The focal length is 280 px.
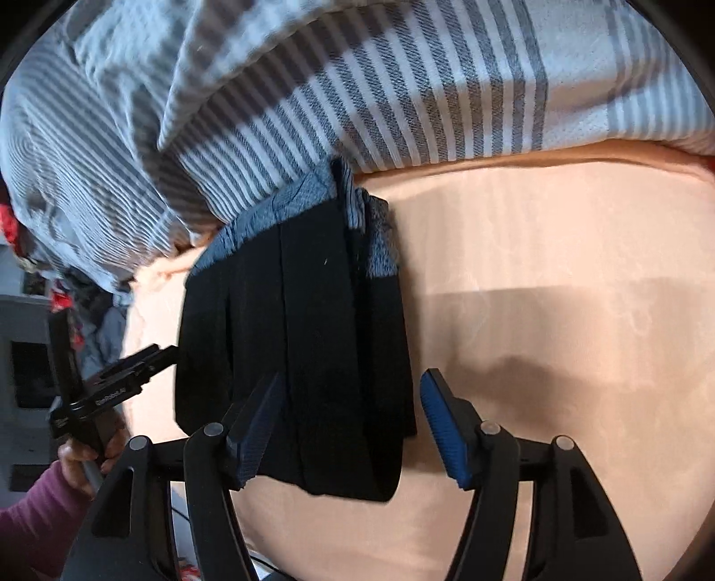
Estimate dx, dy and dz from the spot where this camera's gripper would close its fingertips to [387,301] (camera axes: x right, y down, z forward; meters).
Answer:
(0.016, -0.035, 0.018)

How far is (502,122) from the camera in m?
0.128

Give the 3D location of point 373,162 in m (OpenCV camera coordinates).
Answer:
(0.013, -0.100, 0.185)

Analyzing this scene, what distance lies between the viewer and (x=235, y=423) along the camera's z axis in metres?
0.074

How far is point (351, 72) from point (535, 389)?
0.696 ft

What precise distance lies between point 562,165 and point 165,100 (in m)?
0.302

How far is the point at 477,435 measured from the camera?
67 mm

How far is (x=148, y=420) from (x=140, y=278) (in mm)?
287

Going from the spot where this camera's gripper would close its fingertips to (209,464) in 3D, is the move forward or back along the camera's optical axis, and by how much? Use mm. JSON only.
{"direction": "back", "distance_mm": 76}

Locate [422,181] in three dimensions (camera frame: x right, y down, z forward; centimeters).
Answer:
(5.3, -9.3, 20.0)

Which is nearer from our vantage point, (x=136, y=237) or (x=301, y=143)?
(x=301, y=143)

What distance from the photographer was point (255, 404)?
0.086 metres

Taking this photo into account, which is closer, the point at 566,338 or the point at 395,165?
the point at 566,338

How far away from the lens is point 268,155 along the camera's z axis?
18.2 centimetres

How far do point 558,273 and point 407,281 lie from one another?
10.6 centimetres

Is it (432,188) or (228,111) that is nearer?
(228,111)

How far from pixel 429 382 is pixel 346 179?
0.120 metres

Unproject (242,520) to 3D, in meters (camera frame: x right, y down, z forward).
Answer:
(-0.140, 0.277, 0.236)

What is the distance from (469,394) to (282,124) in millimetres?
216

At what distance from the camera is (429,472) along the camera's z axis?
148mm

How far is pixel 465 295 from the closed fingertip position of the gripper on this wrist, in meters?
0.089

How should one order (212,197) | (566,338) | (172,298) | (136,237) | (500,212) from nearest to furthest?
(566,338) → (500,212) → (212,197) → (136,237) → (172,298)

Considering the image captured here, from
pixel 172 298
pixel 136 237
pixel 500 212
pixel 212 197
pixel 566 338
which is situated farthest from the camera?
pixel 172 298

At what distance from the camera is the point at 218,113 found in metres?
0.144

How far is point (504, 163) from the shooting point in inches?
6.55

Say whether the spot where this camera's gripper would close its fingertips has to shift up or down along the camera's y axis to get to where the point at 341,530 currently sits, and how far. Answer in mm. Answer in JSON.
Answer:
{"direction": "down", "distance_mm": 151}

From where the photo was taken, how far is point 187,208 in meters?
0.247
